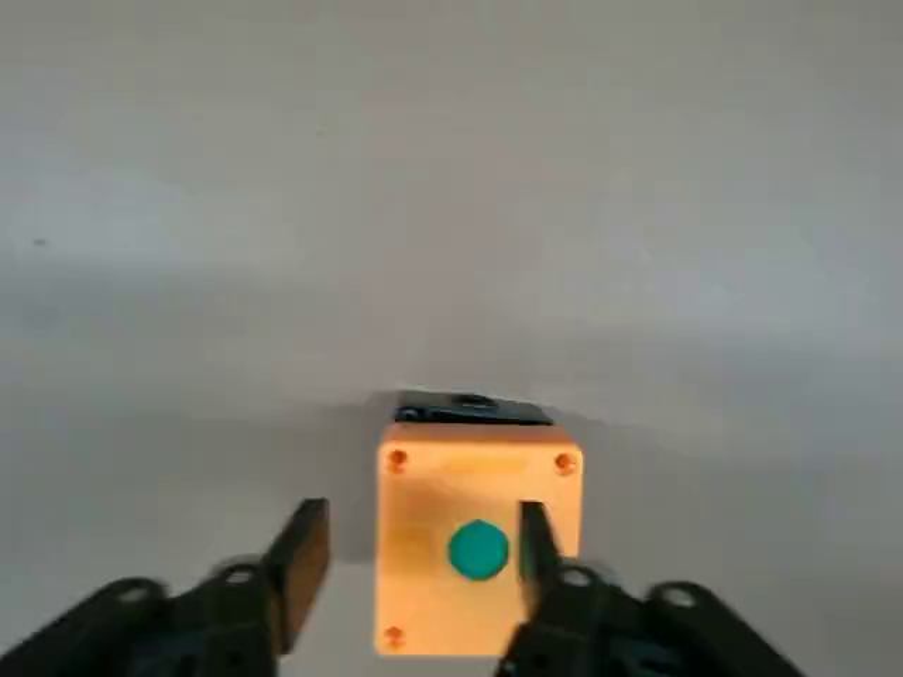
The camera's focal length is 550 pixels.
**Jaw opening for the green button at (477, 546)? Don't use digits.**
two centimetres

